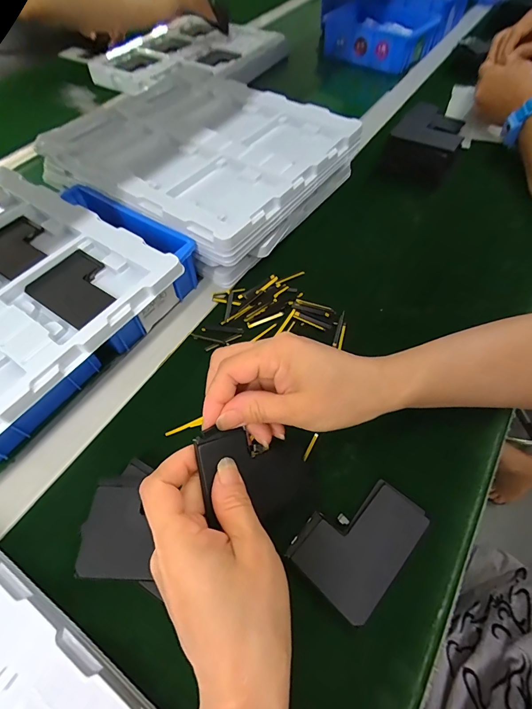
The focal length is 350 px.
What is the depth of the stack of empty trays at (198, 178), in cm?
48.7
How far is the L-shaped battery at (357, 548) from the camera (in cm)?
25.9
